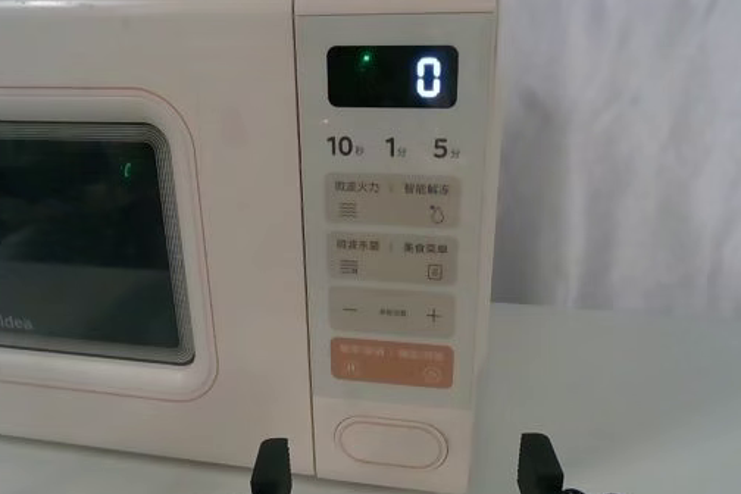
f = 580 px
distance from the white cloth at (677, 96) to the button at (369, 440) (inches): 18
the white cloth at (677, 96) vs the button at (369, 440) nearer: button
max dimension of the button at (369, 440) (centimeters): 6
